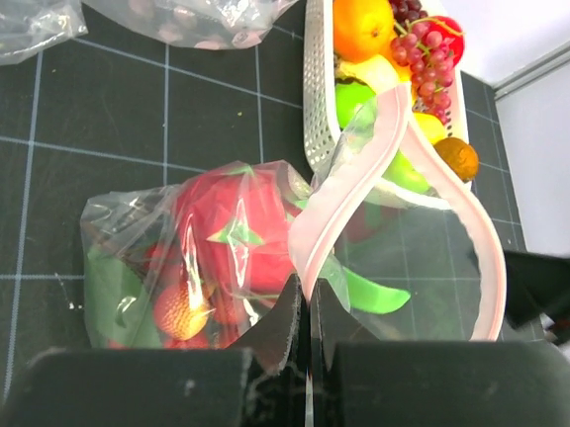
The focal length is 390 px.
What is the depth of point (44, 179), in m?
0.306
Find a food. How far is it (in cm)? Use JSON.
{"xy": [361, 22], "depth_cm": 41.8}
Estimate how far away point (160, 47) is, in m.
0.391
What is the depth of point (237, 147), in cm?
41.8
